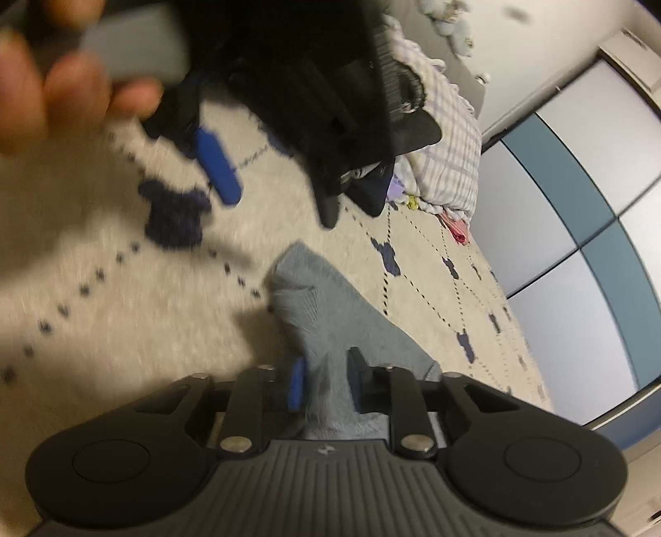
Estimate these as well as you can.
Relative to point [97, 437], how far back does point [142, 209] sit?
A. 6.1 centimeters
B. 12.8 centimeters
-> B
How far would I have to move to get from point [489, 169] to point [142, 209] in a straight line?
A. 85.6 centimeters
B. 251.7 centimeters
C. 175.7 centimeters
D. 122.6 centimeters
-> C
Estimate the camera's range to point [556, 381].
A. 118.7 centimeters
B. 76.5 centimeters
-> A
